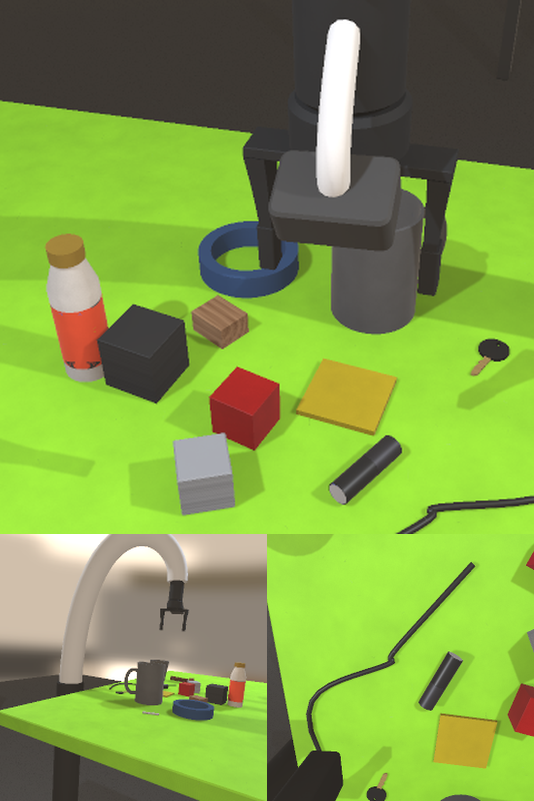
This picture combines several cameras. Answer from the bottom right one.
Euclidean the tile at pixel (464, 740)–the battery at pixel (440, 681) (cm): 8.6
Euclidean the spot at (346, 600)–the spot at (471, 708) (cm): 17.4
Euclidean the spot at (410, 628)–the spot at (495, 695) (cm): 11.9
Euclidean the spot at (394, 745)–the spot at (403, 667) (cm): 10.1
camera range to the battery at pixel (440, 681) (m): 0.296
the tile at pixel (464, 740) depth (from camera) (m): 0.327
